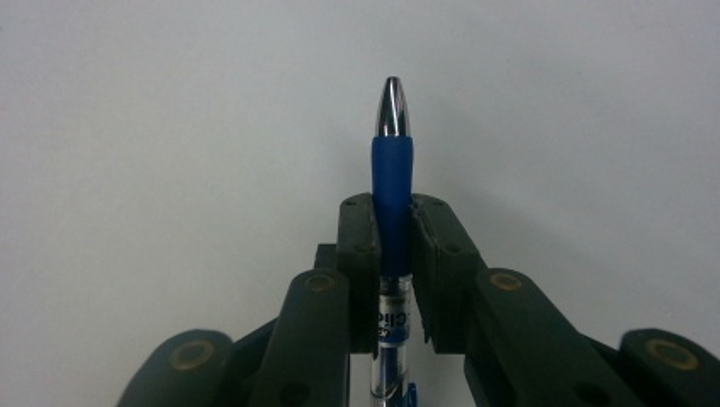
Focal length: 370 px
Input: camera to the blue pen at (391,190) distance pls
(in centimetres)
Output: about 9.7 cm
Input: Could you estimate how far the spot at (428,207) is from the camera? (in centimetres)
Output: about 9.6 cm
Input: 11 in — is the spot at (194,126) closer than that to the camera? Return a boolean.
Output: true
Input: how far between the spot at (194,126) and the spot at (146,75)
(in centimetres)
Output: about 3.4 cm
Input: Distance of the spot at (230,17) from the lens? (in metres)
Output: about 0.158 m
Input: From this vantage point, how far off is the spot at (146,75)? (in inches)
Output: about 6.5 in
